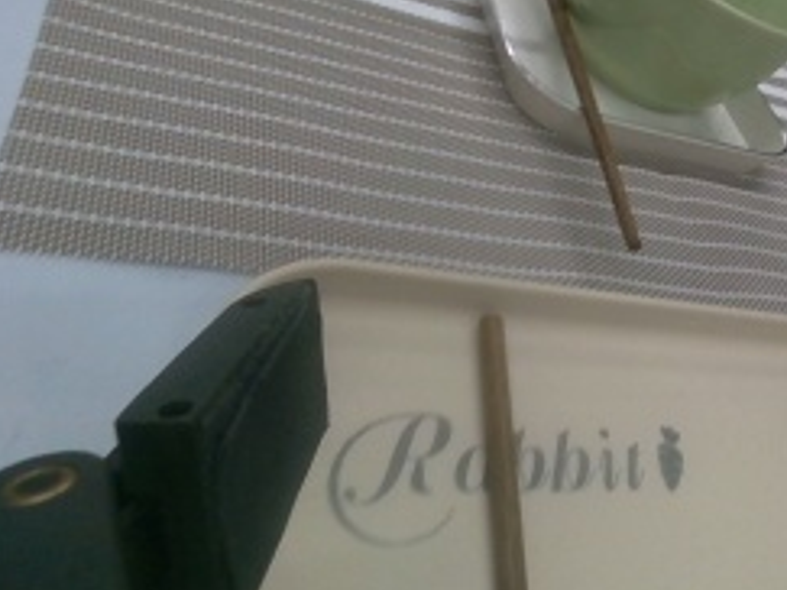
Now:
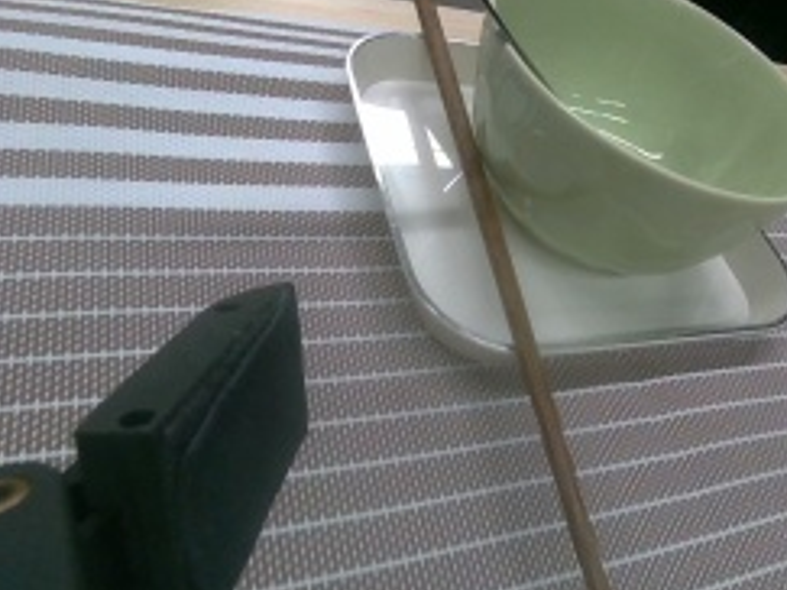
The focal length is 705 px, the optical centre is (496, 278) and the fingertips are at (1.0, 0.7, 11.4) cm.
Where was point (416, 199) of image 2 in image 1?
[511, 32]
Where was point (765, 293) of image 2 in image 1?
[762, 137]
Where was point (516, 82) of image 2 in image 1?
out of view
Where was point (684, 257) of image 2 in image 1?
[706, 86]
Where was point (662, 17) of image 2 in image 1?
out of view
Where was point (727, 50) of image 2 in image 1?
out of view
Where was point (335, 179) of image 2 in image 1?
[452, 8]
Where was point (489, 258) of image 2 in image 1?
[566, 61]
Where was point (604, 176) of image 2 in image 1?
[659, 2]
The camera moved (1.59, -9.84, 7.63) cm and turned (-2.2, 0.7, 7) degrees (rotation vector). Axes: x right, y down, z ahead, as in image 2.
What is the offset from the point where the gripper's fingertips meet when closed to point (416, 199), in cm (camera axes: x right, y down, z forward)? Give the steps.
Same point in image 1: (511, 32)
Lens distortion: small
Corrected for the turn = (511, 32) rotated by (2.2, -0.7, -7) degrees = (470, 2)
Shift in y = 2 - 199 = -197 px
Pixels from centre = 2 - 278 = -276 px
Depth = (focal length * move down - pixels from centre * move ahead) / shift = (705 * (-9.84) - (-276) * 7.63) / (-197) = (-6937.2 - (-2105.88)) / (-197) = -4831.32 / (-197) = 24.5 cm
Right of the camera = (x - centre x) * depth / focal length = (416 - 496) * 24.5 / 705 = -2.8 cm
Down from the camera = (y - centre y) * depth / focal length = (199 - 278) * 24.5 / 705 = -2.7 cm
Offset = (right, down, depth) - fingertips = (-2.8, -2.7, 24.5) - (1.0, 0.7, 11.4) = (-3.8, -3.4, 13.1) cm
Between the fingers? no
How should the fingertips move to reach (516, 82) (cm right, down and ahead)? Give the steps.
Same point in image 1: out of view, so can't triangulate
Depth by eye: about 19.5 cm
Right of the camera = (x - centre x) * depth / focal length = (516 - 496) * 19.5 / 705 = 0.6 cm
Down from the camera = (y - centre y) * depth / focal length = (82 - 278) * 19.5 / 705 = -5.4 cm
Offset = (right, down, depth) - fingertips = (0.6, -5.4, 19.5) - (1.0, 0.7, 11.4) = (-0.4, -6.1, 8.1) cm
Between the fingers? no
